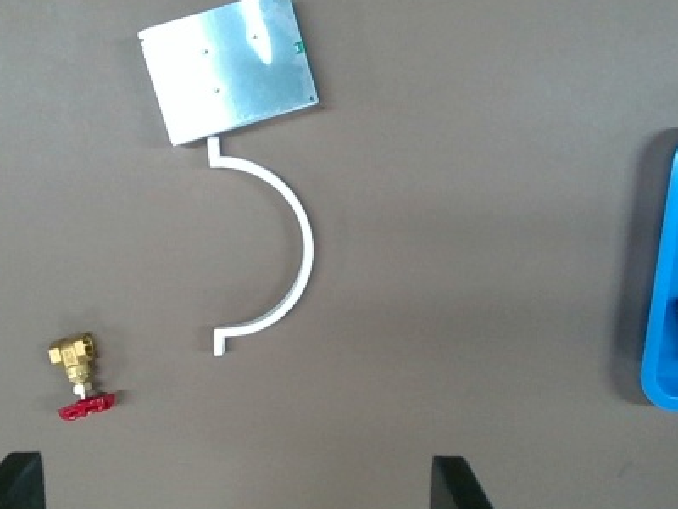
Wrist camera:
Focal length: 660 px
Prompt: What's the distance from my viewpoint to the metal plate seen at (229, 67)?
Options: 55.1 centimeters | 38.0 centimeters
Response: 55.1 centimeters

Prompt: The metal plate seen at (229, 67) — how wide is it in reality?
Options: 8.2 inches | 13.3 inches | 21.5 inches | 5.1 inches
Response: 5.1 inches

